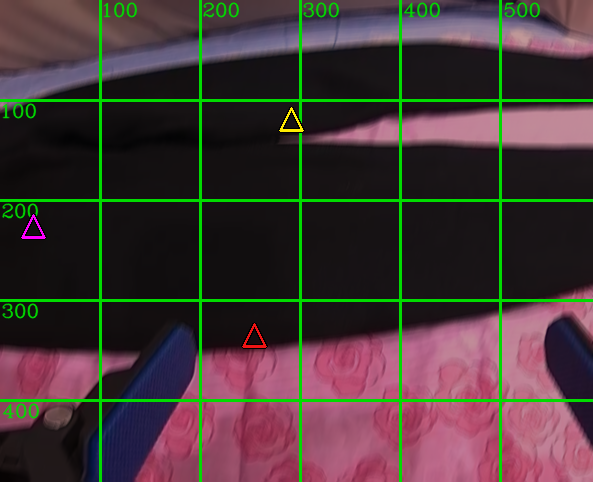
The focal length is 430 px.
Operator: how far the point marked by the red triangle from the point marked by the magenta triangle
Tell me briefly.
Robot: Looks like 20.9 centimetres.
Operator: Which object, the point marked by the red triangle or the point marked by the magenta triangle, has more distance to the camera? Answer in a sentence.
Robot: The point marked by the magenta triangle sits farther back.
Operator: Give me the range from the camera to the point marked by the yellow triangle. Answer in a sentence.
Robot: The depth is 36.3 centimetres.
